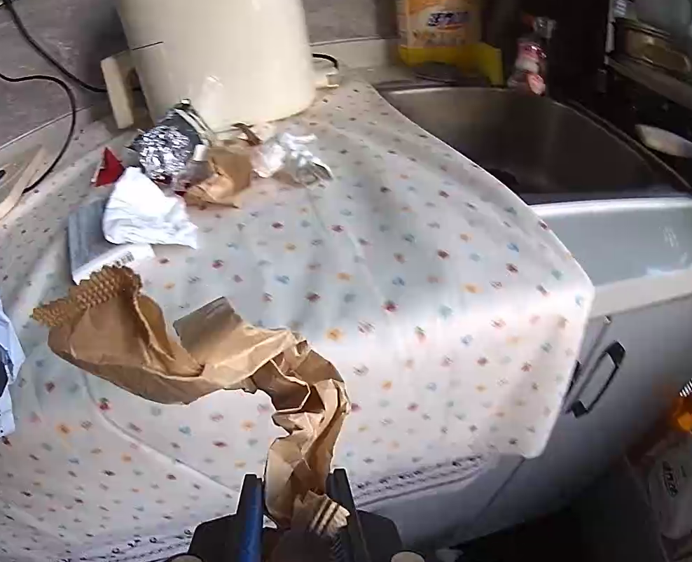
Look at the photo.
Taking depth into account, what's the distance between the spot at (72, 397) and the spot at (316, 216)? Use a full sentence.
Measured point to point, the spot at (72, 397) and the spot at (316, 216) are 0.215 metres apart.
depth of the spot at (423, 460)
Use a full sentence.
Relative to the camera, the spot at (423, 460) sits at a depth of 0.340 metres.
Does the spot at (350, 65) or the spot at (316, 216) sit farther from the camera? Use a full sentence.
Seen from the camera, of the spot at (350, 65) and the spot at (316, 216) the further one is the spot at (350, 65).
